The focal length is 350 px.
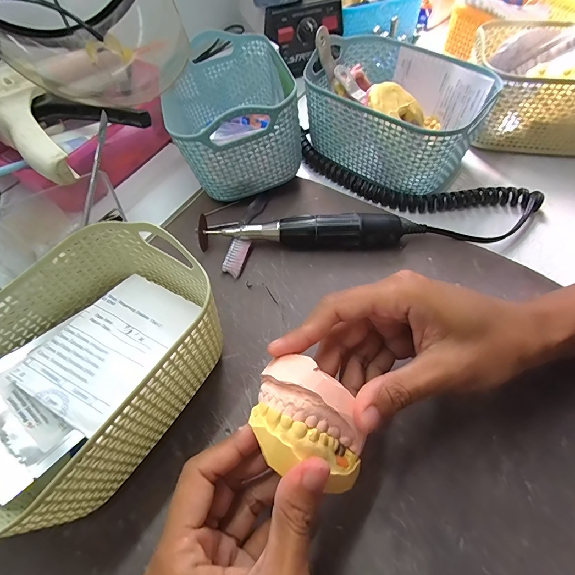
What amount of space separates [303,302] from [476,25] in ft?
1.388

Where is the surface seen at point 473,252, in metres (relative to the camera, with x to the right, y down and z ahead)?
(0.163, -0.031, 0.305)

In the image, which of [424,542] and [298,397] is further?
[424,542]

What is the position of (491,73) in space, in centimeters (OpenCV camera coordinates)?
(18.7, -19.5, 31.9)

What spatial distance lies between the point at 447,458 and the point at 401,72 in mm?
371

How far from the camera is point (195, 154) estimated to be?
294 millimetres

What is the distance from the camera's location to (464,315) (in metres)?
0.183

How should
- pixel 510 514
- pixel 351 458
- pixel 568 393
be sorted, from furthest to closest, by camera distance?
pixel 568 393, pixel 510 514, pixel 351 458

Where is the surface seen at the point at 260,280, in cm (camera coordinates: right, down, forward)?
(-2.4, -0.6, 30.5)

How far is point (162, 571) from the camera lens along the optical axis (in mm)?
146

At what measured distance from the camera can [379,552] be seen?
7.99 inches

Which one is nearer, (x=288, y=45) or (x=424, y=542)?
(x=424, y=542)

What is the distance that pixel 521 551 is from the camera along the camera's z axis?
0.659 ft

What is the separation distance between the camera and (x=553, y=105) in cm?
32.8

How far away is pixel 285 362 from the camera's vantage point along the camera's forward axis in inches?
7.49

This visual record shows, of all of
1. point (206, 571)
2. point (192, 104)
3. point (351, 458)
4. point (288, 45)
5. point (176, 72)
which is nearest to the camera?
point (206, 571)

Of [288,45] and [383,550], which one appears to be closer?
[383,550]

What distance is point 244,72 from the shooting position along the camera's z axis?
397 mm

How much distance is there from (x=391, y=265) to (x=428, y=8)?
0.486 m

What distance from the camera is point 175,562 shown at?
14.8 centimetres

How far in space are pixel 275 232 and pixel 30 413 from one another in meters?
0.214

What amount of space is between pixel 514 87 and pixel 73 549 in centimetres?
48.9

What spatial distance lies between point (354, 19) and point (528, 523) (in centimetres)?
56.2
